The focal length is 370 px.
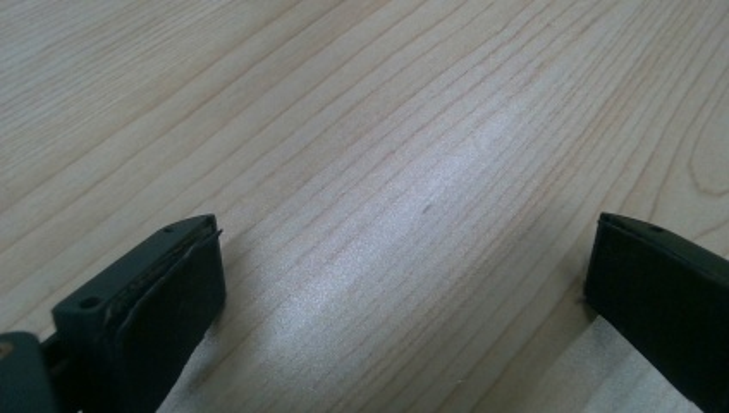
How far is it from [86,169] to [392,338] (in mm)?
101

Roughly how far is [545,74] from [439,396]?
101 mm

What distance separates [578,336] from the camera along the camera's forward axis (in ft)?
0.302

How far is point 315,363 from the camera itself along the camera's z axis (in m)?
0.091

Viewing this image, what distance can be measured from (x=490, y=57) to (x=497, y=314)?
0.081m

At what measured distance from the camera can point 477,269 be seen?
9.8 centimetres

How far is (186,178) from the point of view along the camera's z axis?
4.25 inches

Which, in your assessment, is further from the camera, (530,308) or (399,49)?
(399,49)

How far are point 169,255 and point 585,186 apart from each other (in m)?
0.106

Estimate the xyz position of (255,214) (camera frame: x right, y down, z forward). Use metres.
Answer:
(-0.031, 0.002, 0.104)

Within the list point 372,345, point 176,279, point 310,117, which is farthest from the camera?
point 310,117

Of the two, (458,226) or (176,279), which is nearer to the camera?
(176,279)

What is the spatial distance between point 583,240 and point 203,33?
13.5 centimetres

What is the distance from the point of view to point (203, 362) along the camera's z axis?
9.2 cm

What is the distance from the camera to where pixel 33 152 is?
111mm

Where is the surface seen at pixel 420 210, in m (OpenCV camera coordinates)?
(0.015, 0.001, 0.104)

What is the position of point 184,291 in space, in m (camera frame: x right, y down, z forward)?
(-0.034, 0.016, 0.070)

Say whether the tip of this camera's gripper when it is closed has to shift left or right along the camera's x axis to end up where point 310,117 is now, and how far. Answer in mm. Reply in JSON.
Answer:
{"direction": "left", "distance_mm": 26}

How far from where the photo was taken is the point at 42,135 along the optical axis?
11.3cm

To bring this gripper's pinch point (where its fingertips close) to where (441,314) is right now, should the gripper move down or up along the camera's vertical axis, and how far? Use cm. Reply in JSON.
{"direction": "down", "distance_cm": 2.0}

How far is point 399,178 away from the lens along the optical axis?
0.352 ft

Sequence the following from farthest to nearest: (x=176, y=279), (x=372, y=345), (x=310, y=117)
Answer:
(x=310, y=117) > (x=372, y=345) > (x=176, y=279)

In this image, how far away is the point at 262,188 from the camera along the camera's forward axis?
107 millimetres

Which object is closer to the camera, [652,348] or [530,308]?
[652,348]

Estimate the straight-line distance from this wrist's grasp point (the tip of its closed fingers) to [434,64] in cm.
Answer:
5.5

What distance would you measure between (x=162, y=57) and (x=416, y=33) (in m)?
0.085

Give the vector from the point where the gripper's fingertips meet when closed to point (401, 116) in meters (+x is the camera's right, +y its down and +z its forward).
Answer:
(0.001, -0.035, 0.001)
